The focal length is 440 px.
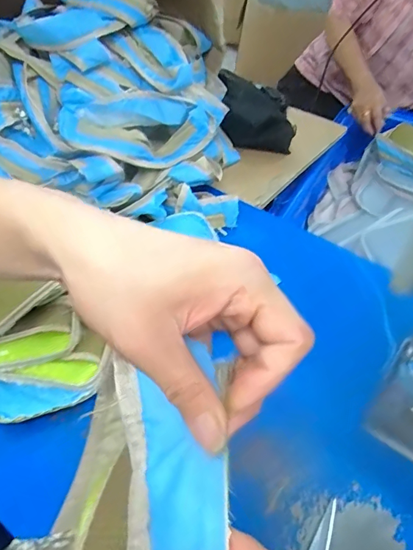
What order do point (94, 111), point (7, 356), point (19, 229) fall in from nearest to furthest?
point (19, 229) < point (7, 356) < point (94, 111)

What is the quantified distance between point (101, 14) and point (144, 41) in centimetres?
8.2

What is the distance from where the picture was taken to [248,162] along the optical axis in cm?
87.3

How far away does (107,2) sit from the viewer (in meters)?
0.712

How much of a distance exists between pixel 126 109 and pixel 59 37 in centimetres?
16.3

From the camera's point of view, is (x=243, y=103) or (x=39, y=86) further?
(x=243, y=103)

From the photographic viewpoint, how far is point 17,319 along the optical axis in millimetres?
506

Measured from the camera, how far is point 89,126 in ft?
2.092

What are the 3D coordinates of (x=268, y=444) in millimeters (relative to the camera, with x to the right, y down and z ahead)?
(69, 189, 486)

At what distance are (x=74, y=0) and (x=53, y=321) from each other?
0.549 m

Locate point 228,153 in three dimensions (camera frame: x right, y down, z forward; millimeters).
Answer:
(42, -235, 845)

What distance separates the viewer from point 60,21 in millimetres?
664

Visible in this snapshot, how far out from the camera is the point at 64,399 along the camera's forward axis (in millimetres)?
489

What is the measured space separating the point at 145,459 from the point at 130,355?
2.28 inches

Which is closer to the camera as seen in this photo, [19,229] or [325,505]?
[19,229]

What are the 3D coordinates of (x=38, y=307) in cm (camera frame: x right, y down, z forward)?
(-20.3, 3.9, 52.7)

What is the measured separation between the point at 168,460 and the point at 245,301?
8.7 centimetres

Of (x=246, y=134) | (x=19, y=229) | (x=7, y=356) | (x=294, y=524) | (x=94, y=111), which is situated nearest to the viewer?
(x=19, y=229)

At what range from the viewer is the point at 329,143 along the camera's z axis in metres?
0.907

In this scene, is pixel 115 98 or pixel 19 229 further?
pixel 115 98

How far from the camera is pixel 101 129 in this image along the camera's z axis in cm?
65.0

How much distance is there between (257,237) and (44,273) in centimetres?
50.4

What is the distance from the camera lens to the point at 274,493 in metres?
0.452
